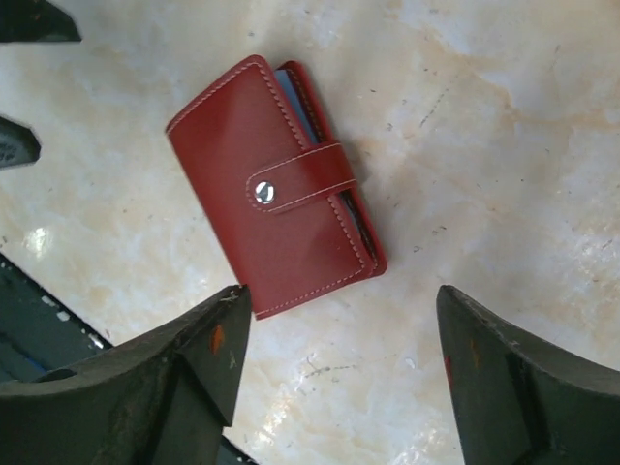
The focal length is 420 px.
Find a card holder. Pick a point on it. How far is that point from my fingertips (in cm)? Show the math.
Where the fingertips would meet: at (340, 293), depth: about 14.9 cm
Card holder: at (259, 150), depth: about 18.0 cm
Forward = object depth - fingertip depth = 18.0 - 14.9 = 3.1 cm
Right of the fingertips: about -3.6 cm
Down from the fingertips: about -5.7 cm
Distance = sqrt(forward^2 + right^2 + down^2) = sqrt(3.1^2 + (-3.6)^2 + (-5.7)^2) = 7.4 cm
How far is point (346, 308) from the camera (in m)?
0.212
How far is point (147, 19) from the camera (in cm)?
20.9
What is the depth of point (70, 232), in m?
0.272
